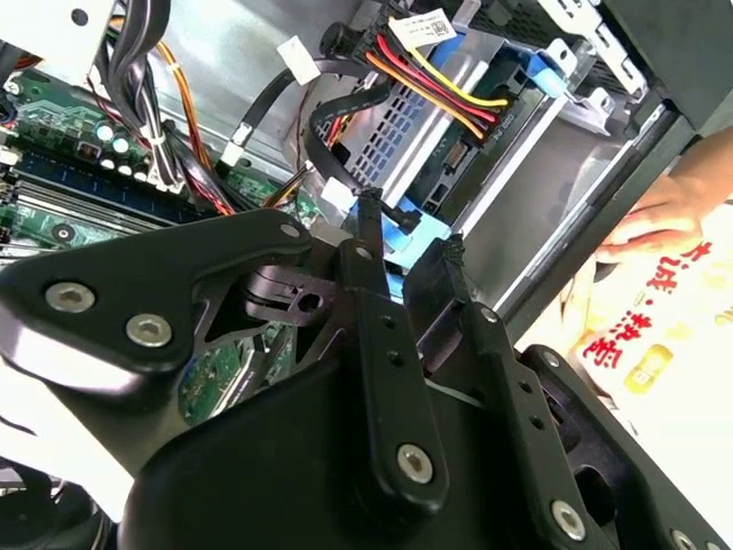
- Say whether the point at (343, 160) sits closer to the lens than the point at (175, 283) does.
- no
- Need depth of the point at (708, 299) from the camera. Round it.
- approximately 23 inches
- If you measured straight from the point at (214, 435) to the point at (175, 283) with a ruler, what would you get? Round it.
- approximately 1 inch
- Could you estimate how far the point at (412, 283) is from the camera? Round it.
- approximately 6 inches
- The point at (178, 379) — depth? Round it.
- approximately 3 inches
